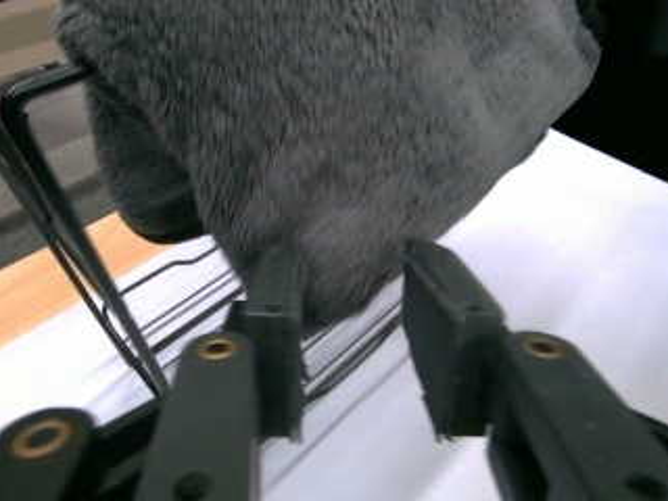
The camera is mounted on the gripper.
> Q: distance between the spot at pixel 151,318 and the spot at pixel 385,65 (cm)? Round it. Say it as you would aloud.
Twenty-nine centimetres.
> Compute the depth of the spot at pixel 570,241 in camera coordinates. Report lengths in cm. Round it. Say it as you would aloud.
Forty-four centimetres.
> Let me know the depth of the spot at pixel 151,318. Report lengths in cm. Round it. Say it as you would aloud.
Thirty-five centimetres.
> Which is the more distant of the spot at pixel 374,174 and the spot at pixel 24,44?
The spot at pixel 24,44.
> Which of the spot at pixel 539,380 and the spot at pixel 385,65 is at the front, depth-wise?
The spot at pixel 539,380.
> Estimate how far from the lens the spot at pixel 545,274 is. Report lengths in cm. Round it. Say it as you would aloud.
Forty-one centimetres.
